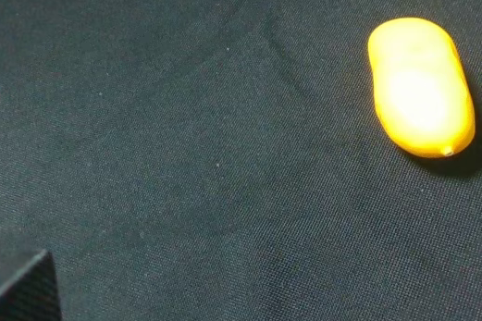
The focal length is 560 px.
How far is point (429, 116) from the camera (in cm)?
35.2
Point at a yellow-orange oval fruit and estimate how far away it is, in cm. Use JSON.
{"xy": [420, 86], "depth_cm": 36.4}
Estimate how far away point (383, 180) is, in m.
0.39
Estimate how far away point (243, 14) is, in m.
0.49
